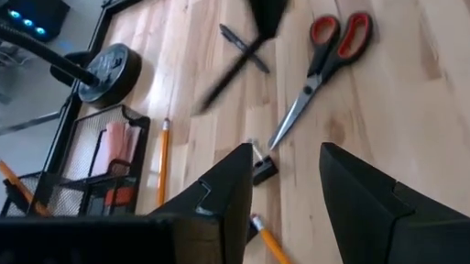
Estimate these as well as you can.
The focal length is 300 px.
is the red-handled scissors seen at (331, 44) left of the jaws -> No
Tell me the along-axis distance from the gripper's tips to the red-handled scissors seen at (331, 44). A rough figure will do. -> 27 cm
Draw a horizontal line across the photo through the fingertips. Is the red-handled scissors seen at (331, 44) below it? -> No
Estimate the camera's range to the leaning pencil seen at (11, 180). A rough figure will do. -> 33 cm
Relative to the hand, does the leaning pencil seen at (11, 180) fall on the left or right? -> Left
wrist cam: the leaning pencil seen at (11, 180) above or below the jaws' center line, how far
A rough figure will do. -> Down by 14 cm
